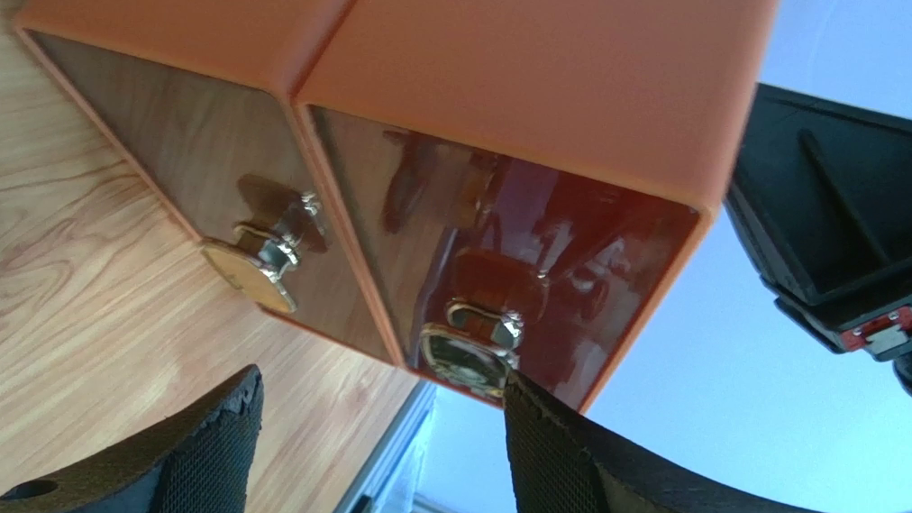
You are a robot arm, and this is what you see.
From the hand's current position, the drawer at (x=524, y=98) is to the right.
